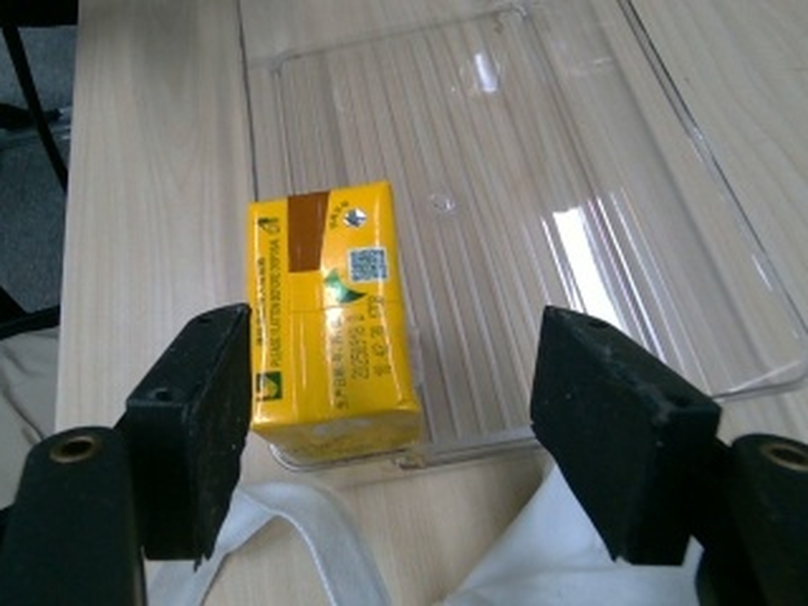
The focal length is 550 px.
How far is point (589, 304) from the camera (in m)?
0.241
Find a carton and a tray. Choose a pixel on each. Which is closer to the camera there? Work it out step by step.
Carton: at (329, 319), depth ≈ 13.5 cm
Tray: at (592, 190), depth ≈ 26.4 cm
Depths: 13.5 < 26.4
Closer: carton
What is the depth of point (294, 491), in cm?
19.2
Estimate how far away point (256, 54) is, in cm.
33.6
